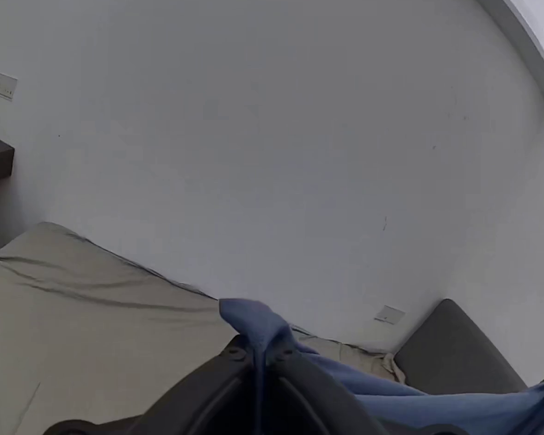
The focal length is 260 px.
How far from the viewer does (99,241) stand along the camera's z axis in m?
0.952

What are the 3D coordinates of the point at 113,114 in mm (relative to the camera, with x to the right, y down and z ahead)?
(-564, -374, 788)

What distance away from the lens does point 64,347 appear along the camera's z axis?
52.1 centimetres

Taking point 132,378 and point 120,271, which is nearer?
point 132,378

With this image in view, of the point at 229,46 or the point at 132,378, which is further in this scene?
the point at 229,46

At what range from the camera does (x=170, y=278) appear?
1044 mm

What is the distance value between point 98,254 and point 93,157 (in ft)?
1.299

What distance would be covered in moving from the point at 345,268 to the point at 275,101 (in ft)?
2.412

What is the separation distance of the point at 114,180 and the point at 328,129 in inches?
32.02

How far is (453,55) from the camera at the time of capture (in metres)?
0.809

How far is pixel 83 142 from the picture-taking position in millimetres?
806

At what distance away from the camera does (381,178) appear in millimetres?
977

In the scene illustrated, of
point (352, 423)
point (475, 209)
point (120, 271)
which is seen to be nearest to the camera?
point (352, 423)

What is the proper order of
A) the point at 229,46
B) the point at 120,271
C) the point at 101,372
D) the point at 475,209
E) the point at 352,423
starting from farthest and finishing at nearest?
the point at 475,209, the point at 120,271, the point at 229,46, the point at 101,372, the point at 352,423

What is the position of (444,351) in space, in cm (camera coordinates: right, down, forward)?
(89.0, 67.2, 104.7)

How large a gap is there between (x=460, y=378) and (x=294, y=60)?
59.71 inches

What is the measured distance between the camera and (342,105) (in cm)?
86.5

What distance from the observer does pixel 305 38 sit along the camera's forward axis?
768mm

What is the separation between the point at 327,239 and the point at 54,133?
1.194 m

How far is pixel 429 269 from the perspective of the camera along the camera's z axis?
46.00 inches

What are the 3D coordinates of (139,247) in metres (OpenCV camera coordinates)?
(-0.539, 0.120, 0.980)

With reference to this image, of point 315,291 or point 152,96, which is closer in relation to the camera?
point 152,96

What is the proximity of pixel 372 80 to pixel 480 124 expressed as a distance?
1.987ft
